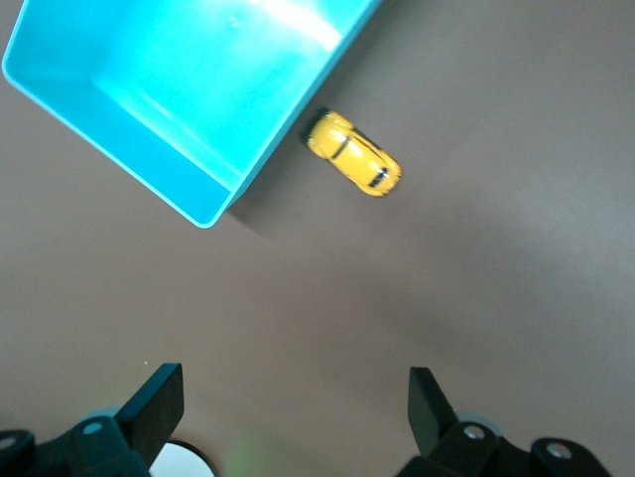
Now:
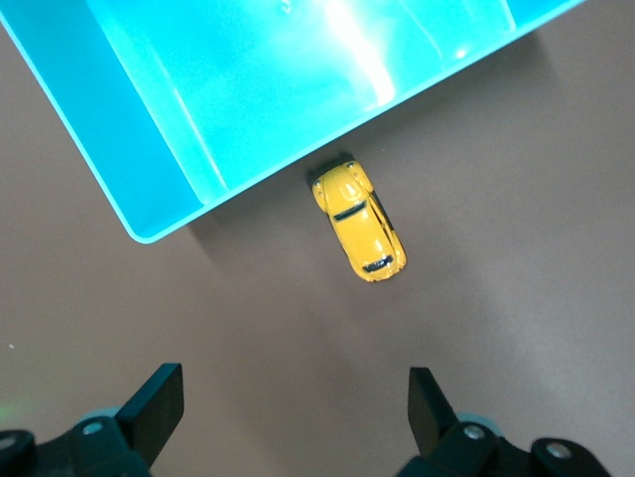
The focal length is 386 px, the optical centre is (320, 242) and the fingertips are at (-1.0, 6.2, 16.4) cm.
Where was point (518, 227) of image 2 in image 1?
[476, 104]
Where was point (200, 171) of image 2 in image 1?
[223, 173]
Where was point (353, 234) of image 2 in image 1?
[351, 163]
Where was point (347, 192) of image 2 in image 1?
[333, 135]
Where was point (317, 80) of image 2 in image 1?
[278, 65]
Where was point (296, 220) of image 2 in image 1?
[306, 175]
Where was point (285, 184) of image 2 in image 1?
[287, 153]
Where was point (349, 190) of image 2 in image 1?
[334, 133]
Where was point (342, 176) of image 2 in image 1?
[325, 125]
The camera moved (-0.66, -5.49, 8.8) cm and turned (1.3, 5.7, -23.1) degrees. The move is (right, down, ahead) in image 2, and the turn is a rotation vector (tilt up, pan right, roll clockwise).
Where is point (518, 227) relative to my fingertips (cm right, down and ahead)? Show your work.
In image 1: (476, 104)
Lens distortion: small
With the camera's turn undone = (476, 104) rotated by (-1.3, -5.7, 23.1) degrees = (471, 180)
Shift in x = 471 - 518 = -47 px
Pixels from centre = 471 - 320 = 151 px
Depth = (focal length * move right - pixels from centre * move ahead) / shift = (386 * (-0.66) - 151 * 8.8) / (-47) = (-254.76 - 1328.8) / (-47) = -1583.56 / (-47) = 33.7 cm
Right of the camera: about 17.5 cm
Down from the camera: about -1.4 cm
From the fingertips = (right, down, depth) - fingertips = (17.5, -1.4, 33.7) - (-1.0, 6.2, 16.4) = (18.5, -7.6, 17.3) cm
Between the fingers? no
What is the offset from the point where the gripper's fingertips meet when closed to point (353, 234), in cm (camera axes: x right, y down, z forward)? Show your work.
In image 1: (351, 163)
Lens distortion: small
With the camera's turn undone = (351, 163) rotated by (-1.3, -5.7, 23.1) degrees = (340, 183)
Shift in y = 183 - 234 = -51 px
Pixels from centre = 183 - 242 = -59 px
Depth = (focal length * move down - pixels from centre * move ahead) / shift = (386 * (-5.49) - (-59) * 8.8) / (-51) = (-2119.14 - (-519.2)) / (-51) = -1599.94 / (-51) = 31.4 cm
Right of the camera = (x - centre x) * depth / focal length = (353 - 320) * 31.4 / 386 = 2.7 cm
Down from the camera = (y - centre y) * depth / focal length = (234 - 242) * 31.4 / 386 = -0.7 cm
From the fingertips = (right, down, depth) - fingertips = (2.7, -0.7, 31.4) - (-1.0, 6.2, 16.4) = (3.7, -6.9, 15.0) cm
Between the fingers? no
